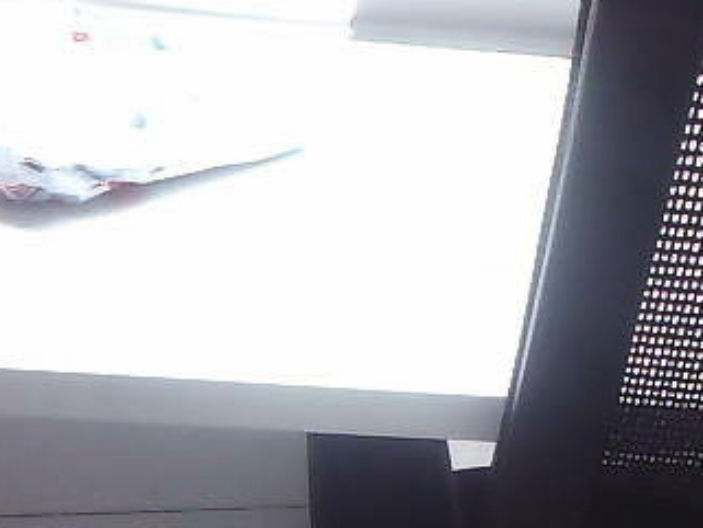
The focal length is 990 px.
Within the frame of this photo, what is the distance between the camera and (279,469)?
2.634 ft

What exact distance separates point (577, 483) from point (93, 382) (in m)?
0.215

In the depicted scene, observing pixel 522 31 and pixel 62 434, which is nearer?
pixel 62 434

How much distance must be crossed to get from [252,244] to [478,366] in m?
0.168

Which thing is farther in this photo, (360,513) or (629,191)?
(360,513)

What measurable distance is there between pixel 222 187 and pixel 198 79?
0.115 m

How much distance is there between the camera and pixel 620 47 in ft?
0.891

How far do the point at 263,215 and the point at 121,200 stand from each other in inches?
3.33

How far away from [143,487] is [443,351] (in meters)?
0.429

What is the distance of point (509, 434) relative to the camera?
14.23 inches

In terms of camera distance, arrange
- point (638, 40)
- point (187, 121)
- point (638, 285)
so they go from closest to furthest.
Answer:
1. point (638, 40)
2. point (638, 285)
3. point (187, 121)

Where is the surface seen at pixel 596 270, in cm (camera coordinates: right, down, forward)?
(7.9, 0.2, 31.5)

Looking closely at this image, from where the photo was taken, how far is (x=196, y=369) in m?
0.449

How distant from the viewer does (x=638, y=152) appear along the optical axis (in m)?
0.288

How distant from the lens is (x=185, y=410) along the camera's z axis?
44.7cm

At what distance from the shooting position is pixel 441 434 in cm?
43.9

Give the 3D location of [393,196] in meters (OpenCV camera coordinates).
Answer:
(0.027, -0.043, 0.639)

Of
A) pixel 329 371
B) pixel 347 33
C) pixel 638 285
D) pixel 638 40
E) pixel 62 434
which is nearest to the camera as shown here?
pixel 638 40

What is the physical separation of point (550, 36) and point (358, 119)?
332 mm

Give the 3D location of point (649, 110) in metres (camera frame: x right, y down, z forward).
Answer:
(0.085, -0.044, 0.280)

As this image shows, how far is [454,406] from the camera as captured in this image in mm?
436

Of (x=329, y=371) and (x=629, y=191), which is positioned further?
(x=329, y=371)

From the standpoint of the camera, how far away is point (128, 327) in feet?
1.579
